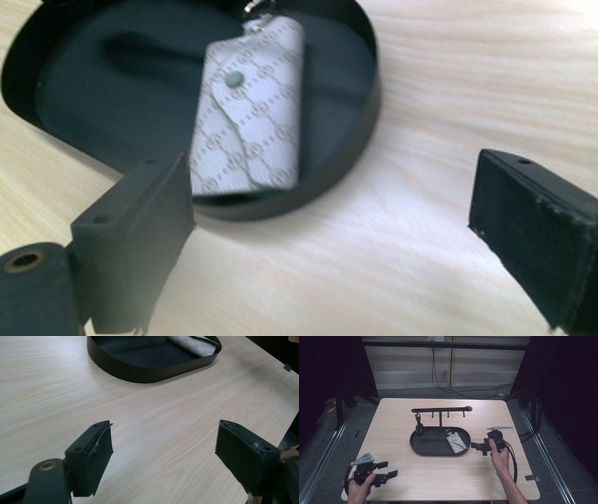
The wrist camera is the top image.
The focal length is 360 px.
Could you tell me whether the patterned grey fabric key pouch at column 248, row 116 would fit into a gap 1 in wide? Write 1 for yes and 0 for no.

0

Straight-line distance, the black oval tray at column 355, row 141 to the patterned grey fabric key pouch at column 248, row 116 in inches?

About 2.2 in.

